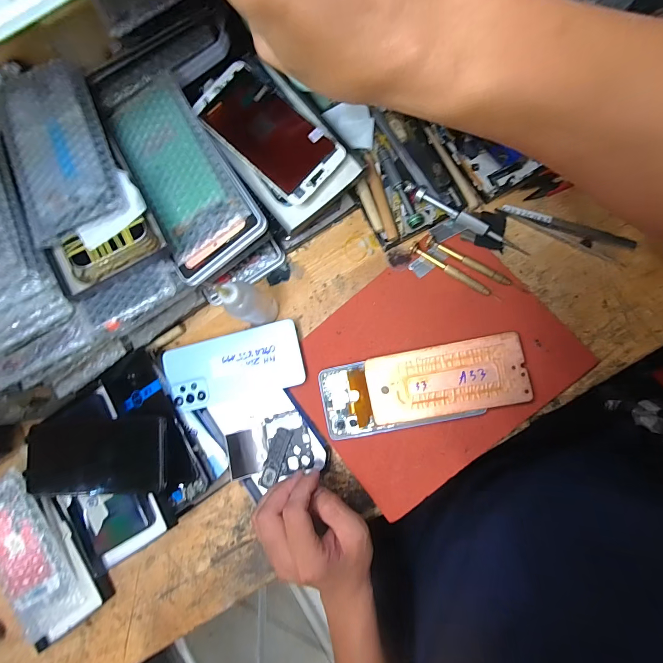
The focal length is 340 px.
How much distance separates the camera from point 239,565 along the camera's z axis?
0.36m

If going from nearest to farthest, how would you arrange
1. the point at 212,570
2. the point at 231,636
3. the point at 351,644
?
the point at 351,644 < the point at 212,570 < the point at 231,636

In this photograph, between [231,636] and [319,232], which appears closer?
[319,232]

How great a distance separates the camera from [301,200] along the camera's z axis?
0.34m

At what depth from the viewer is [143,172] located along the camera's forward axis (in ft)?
1.10

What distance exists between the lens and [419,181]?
1.211ft

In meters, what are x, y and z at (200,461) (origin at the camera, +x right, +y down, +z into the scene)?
(-0.138, 0.137, 0.363)

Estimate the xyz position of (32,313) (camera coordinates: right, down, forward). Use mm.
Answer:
(-256, -16, 298)

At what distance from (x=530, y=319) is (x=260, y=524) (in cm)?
31.9

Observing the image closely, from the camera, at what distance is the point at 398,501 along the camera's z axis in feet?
1.12

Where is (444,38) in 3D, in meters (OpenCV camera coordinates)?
(0.051, -0.130, 0.154)

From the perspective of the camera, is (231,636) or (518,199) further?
(231,636)

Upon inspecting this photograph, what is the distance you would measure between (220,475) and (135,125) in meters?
0.36

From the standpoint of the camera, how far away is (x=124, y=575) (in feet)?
1.25

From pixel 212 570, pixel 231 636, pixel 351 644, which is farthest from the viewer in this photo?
pixel 231 636

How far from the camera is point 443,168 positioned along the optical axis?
0.36 meters

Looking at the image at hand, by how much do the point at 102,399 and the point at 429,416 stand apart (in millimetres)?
356

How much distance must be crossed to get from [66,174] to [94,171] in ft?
0.08

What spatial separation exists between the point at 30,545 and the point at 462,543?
0.47 meters

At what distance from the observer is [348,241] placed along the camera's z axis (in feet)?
1.26

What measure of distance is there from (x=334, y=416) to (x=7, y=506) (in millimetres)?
385

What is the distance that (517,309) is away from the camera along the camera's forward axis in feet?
1.12
